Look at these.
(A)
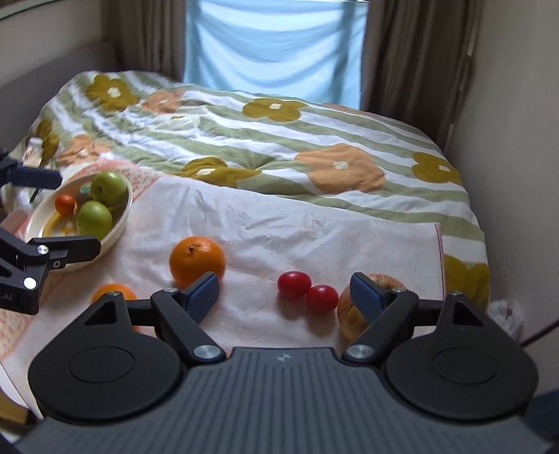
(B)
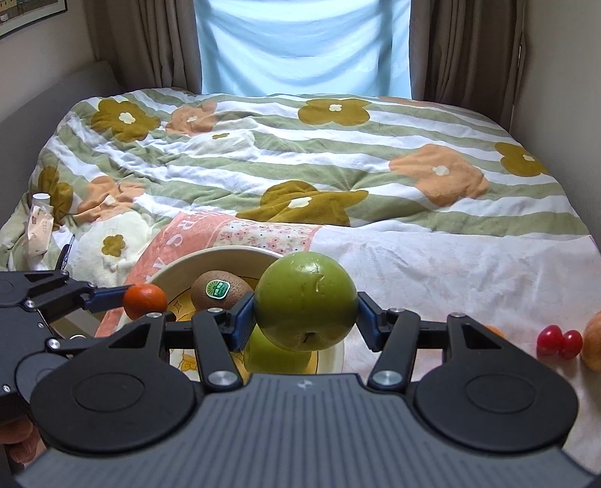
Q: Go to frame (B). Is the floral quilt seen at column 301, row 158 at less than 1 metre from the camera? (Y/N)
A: Y
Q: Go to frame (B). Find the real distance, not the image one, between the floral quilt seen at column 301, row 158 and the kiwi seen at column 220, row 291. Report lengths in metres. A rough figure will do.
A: The floral quilt seen at column 301, row 158 and the kiwi seen at column 220, row 291 sit about 0.62 metres from each other.
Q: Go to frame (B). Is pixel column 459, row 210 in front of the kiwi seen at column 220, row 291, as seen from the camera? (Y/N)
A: N
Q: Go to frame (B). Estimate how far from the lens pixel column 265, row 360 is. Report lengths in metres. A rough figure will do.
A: From where the picture was taken, pixel column 265, row 360 is about 0.17 metres away.
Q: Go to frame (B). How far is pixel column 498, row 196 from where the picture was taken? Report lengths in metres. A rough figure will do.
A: Relative to the camera, pixel column 498, row 196 sits at a depth of 0.62 metres.
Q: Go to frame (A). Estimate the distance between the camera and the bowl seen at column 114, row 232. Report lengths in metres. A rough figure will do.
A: The estimated depth of the bowl seen at column 114, row 232 from the camera is 0.27 metres.
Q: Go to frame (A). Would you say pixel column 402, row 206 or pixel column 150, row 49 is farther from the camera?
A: Checking pixel column 402, row 206 against pixel column 150, row 49, the farther from the camera turns out to be pixel column 150, row 49.
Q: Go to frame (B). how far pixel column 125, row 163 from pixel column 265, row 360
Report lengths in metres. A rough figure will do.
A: The Euclidean distance from pixel column 125, row 163 to pixel column 265, row 360 measures 0.94 metres.
